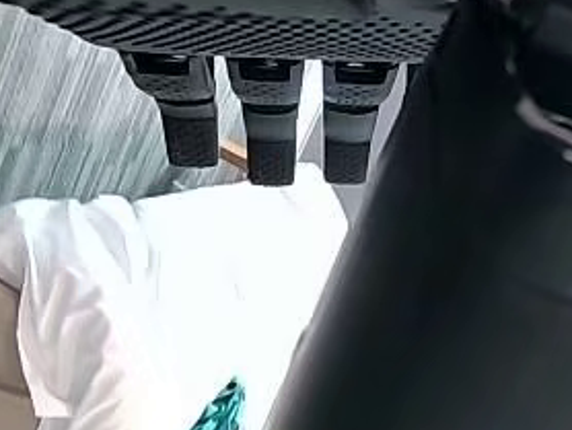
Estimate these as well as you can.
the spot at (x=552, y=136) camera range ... 0.057 metres
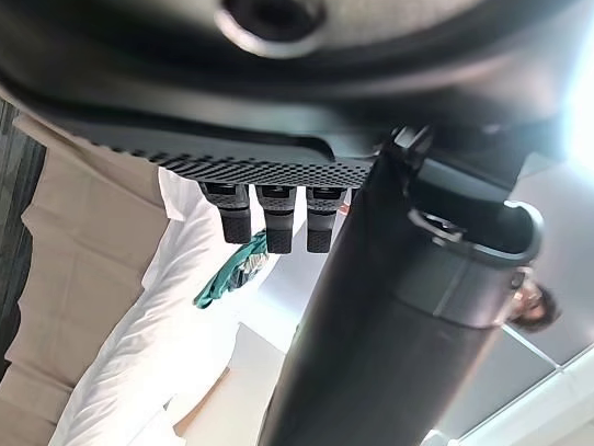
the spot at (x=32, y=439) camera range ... 1.026 metres
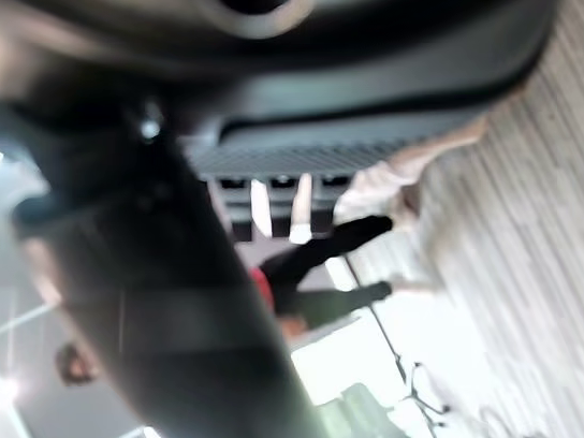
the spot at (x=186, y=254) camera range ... 0.063 metres
